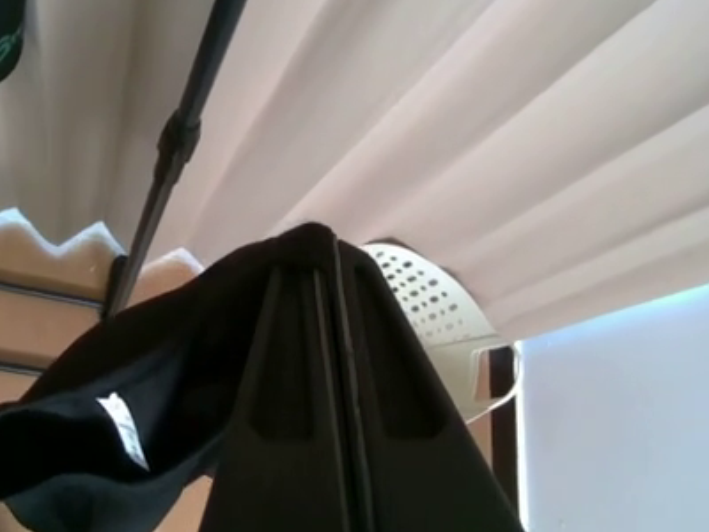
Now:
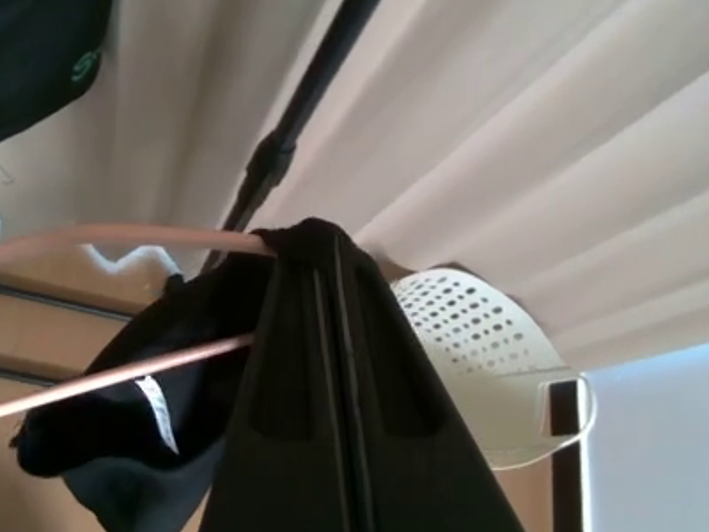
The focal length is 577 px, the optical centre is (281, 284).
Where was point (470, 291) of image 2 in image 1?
[407, 265]
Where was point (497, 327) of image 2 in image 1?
[433, 298]
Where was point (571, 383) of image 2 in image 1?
[504, 350]
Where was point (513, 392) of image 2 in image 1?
[449, 360]
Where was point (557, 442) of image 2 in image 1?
[492, 403]
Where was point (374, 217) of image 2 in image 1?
[306, 195]
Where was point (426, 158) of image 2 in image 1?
[346, 136]
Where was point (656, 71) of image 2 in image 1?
[549, 50]
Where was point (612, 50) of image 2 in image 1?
[506, 30]
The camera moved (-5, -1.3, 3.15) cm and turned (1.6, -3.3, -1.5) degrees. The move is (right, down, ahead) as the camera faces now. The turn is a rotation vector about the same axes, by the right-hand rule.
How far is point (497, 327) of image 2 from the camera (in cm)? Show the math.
Match in image 1: (433, 298)
Lens distortion: small
Without the rotation = (433, 298) rotated by (-1.6, 3.3, 1.5) degrees = (469, 319)
Shift in x = 469 - 497 = -28 px
Pixels from centre = 469 - 281 = 188 px
Depth = (focal length * move right - pixels from centre * move ahead) / shift = (577 * (-5) - 188 * 3.15) / (-28) = (-2885 - 592.2) / (-28) = -3477.2 / (-28) = 124.2 cm
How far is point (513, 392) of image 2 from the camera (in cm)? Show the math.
Match in image 1: (449, 360)
Lens distortion: small
Without the rotation = (449, 360) rotated by (-1.6, 3.3, 1.5) degrees = (484, 383)
Shift in x = 484 - 513 = -29 px
Pixels from centre = 484 - 281 = 203 px
Depth = (focal length * move right - pixels from centre * move ahead) / shift = (577 * (-5) - 203 * 3.15) / (-29) = (-2885 - 639.45) / (-29) = -3524.45 / (-29) = 121.5 cm
